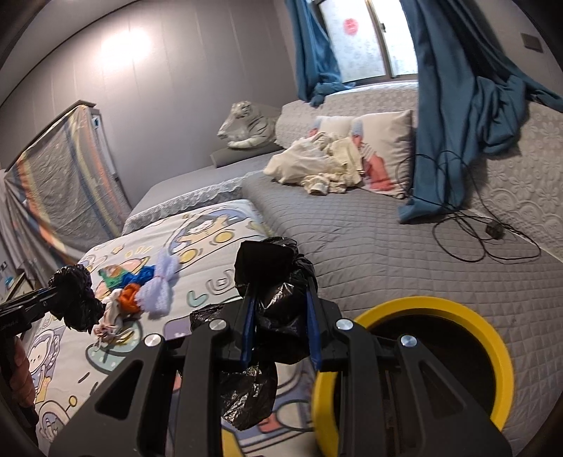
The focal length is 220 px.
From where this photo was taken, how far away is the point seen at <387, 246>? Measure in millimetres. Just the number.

527

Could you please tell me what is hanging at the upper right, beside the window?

A blue curtain.

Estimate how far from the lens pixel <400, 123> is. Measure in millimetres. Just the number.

710

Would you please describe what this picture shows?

A robot gripper holds a crumpled black plastic bag near a yellow-rimmed round container, in a room with grey quilted seating, a cartoon-patterned cloth with colourful bundles on it, cushions and blue curtains.

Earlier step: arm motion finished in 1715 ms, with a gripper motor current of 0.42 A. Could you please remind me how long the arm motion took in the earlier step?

The arm motion took 1715 ms.

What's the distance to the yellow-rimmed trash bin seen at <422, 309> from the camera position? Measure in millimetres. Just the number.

245

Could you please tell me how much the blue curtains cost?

Sorry, the photo can't show that.

